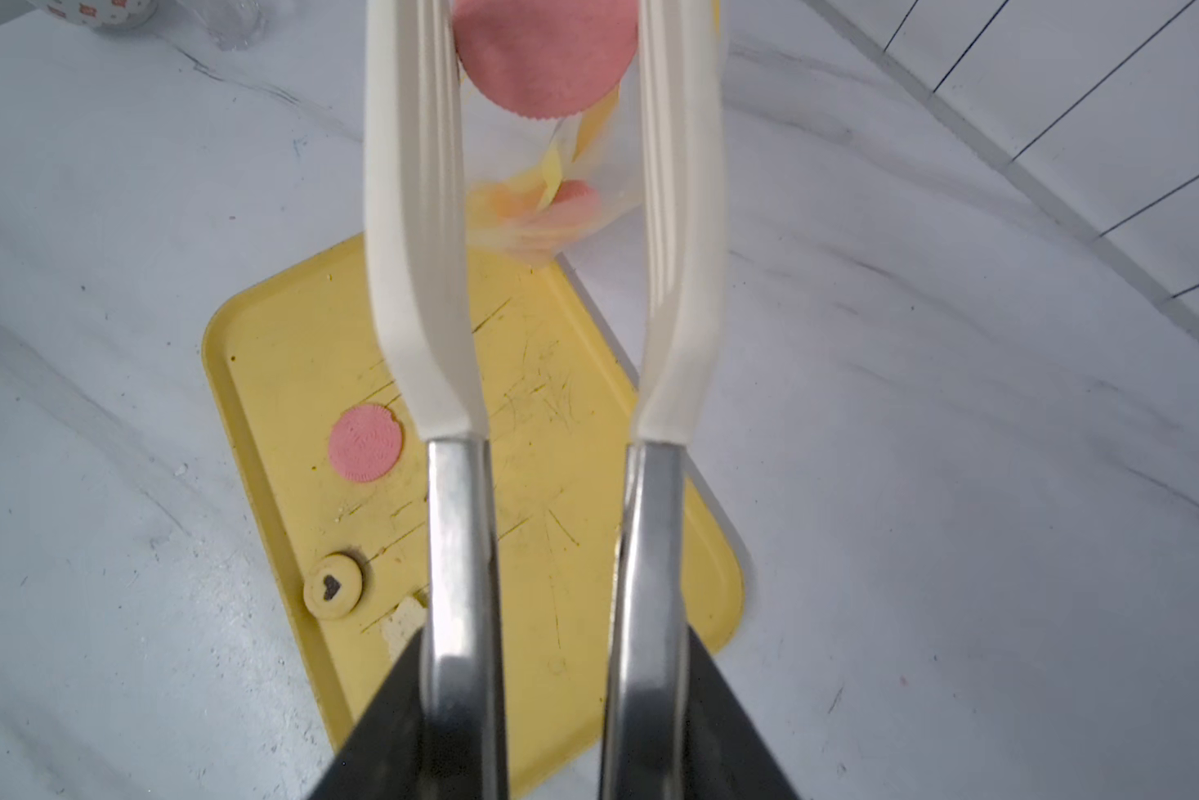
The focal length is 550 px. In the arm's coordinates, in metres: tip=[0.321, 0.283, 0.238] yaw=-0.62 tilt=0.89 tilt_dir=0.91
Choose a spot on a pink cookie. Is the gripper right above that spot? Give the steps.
Pink cookie: pixel (364, 444)
Spot straight below the gripper: (538, 620)
Gap right in the image ≈ -0.105 m
Gap up in the image ≈ 0.086 m
Image right, in the arm's axes = (cos(yaw), sin(yaw)) = (cos(-0.62), sin(-0.62)) = (0.814, -0.581)
Image up, in the arm's axes = (-sin(yaw), cos(yaw)) = (0.581, 0.814)
Move = gap right · image right + gap up · image up = -0.105 · (0.814, -0.581) + 0.086 · (0.581, 0.814) = (-0.036, 0.131) m
New position = tip + move = (0.321, 0.283) + (-0.036, 0.131) = (0.285, 0.414) m
Distance to move = √((-0.036)² + 0.131²) = 0.136 m
Lined up (within 0.02 m)? 0.136 ≥ 0.02, so no
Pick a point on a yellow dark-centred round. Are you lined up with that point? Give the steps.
Yellow dark-centred round: pixel (332, 587)
Spot straight below the gripper: (538, 620)
Gap right in the image ≈ -0.110 m
Gap up in the image ≈ 0.013 m
Image right, in the arm's axes = (cos(yaw), sin(yaw)) = (cos(-0.62), sin(-0.62)) = (0.814, -0.581)
Image up, in the arm's axes = (-sin(yaw), cos(yaw)) = (0.581, 0.814)
Move = gap right · image right + gap up · image up = -0.110 · (0.814, -0.581) + 0.013 · (0.581, 0.814) = (-0.082, 0.074) m
New position = tip + move = (0.321, 0.283) + (-0.082, 0.074) = (0.239, 0.357) m
Distance to move = √((-0.082)² + 0.074²) = 0.110 m
Lined up (within 0.02 m)? 0.110 ≥ 0.02, so no
